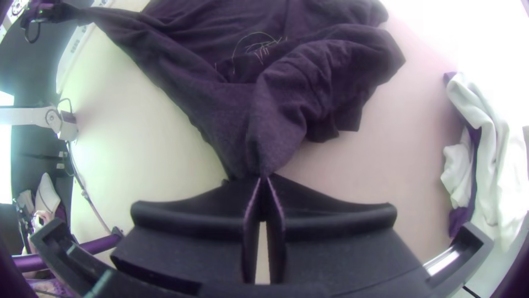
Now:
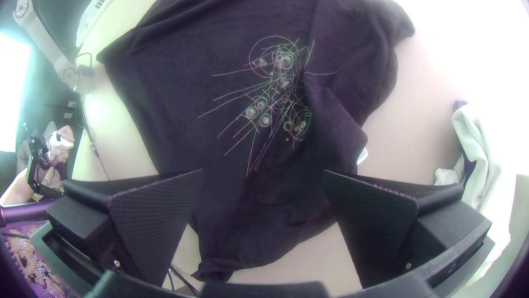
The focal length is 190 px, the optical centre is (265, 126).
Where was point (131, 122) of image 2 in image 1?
[118, 161]
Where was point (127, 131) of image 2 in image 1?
[115, 171]
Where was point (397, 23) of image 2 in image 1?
[369, 8]
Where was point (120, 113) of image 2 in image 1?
[107, 154]
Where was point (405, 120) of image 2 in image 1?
[399, 104]
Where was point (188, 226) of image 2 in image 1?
hidden
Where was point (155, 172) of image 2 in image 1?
hidden
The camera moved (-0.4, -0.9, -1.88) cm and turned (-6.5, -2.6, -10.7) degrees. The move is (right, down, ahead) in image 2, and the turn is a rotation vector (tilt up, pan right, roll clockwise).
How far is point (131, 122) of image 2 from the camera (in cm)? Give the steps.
Same point in image 1: (118, 161)
Lens distortion: too large to triangulate
Depth: about 32.0 cm
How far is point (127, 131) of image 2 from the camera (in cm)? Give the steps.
Same point in image 1: (115, 171)
Lens distortion: too large to triangulate
Depth: about 32.2 cm
